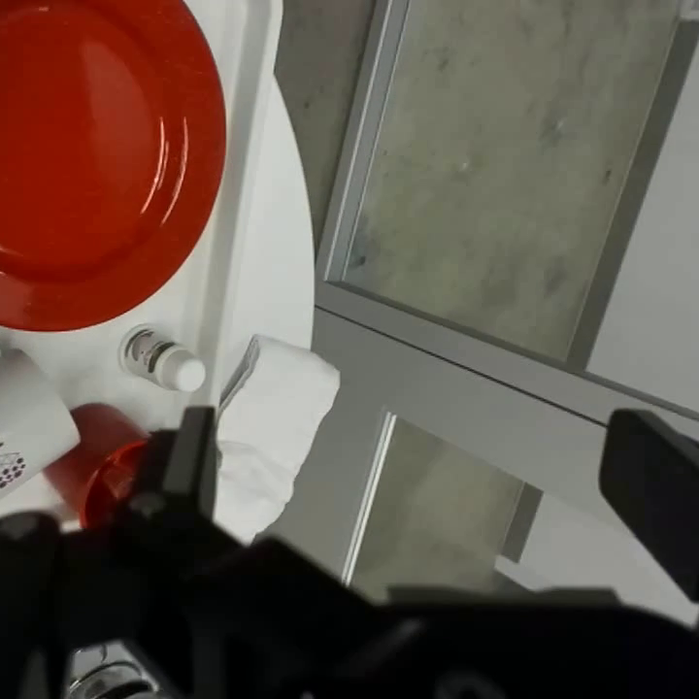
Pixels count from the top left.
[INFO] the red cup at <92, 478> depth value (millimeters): 500
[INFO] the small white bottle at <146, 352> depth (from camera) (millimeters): 550
